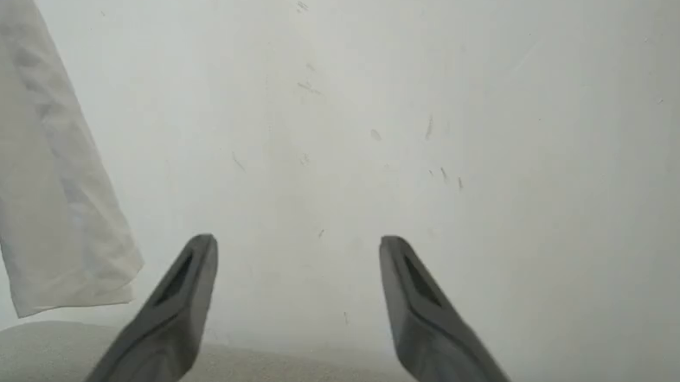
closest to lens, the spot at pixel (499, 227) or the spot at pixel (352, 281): The spot at pixel (499, 227).
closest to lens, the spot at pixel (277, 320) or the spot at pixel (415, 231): The spot at pixel (415, 231).
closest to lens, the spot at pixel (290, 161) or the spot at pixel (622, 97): The spot at pixel (622, 97).
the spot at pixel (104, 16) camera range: 60 cm.
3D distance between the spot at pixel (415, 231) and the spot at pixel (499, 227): 9 cm.
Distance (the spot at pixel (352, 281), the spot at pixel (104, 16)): 52 cm.
